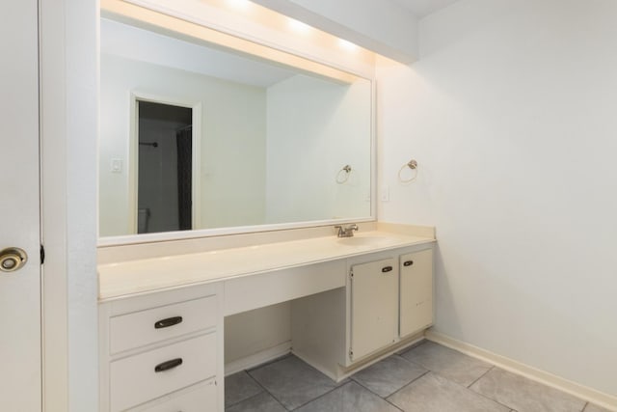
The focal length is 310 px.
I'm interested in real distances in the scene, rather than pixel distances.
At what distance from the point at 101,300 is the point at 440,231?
2.18 metres

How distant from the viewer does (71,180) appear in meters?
1.04

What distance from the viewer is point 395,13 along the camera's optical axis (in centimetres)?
230

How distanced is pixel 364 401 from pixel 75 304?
149cm

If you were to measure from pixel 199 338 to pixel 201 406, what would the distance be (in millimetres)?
291

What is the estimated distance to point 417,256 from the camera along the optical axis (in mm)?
2275

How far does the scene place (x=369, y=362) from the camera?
6.93ft

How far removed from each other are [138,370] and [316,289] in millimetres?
883

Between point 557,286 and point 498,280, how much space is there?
32cm

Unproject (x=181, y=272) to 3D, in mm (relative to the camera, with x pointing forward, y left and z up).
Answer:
(1399, 565, -296)

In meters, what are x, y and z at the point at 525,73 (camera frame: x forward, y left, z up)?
(1.95, -1.35, 0.82)

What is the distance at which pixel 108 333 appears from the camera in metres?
1.10

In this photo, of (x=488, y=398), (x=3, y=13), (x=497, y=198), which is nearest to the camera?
(x=3, y=13)

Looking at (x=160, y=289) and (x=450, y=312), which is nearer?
(x=160, y=289)

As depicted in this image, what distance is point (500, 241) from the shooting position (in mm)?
2090

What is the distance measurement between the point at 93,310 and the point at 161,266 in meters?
0.44

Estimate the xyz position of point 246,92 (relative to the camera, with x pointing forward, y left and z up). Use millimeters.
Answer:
(2219, 439, 803)

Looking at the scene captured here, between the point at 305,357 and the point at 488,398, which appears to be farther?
the point at 305,357

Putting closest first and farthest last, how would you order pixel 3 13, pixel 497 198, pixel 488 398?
pixel 3 13
pixel 488 398
pixel 497 198

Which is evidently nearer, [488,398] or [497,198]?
[488,398]

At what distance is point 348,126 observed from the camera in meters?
2.76

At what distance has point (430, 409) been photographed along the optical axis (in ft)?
5.46

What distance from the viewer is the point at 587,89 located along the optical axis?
1724mm
